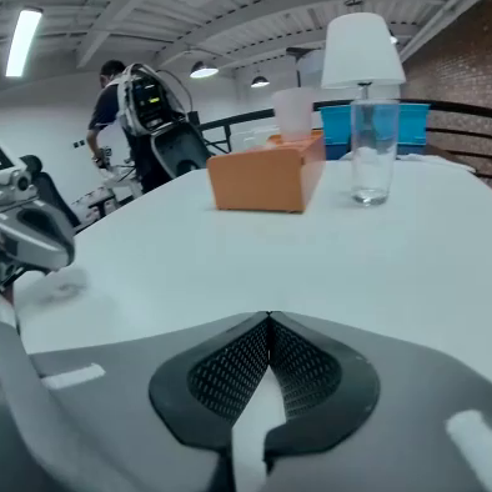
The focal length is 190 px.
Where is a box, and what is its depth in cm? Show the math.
Location: (275, 176)
Opposite edges: (264, 146), (273, 210)
Apparent span = sqrt((273 - 264)**2 + (210 - 146)**2) = 65 px
True span ~ 8.4 cm
Depth = focal length * true span / apparent span = 190 * 8.4 / 65 = 24.6 cm
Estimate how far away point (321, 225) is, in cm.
21.3
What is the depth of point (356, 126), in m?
0.201
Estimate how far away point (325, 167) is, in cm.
41.1
